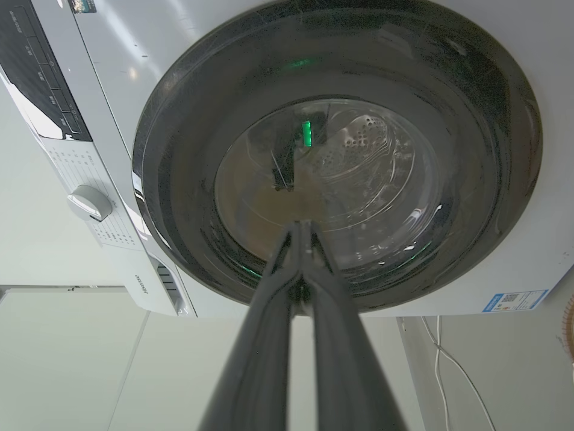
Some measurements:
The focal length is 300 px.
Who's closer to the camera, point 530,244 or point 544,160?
Point 544,160
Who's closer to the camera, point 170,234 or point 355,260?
Point 170,234
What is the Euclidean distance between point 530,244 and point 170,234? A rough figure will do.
564 millimeters
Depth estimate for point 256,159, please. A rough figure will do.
391 millimeters
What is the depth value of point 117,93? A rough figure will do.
331 millimeters
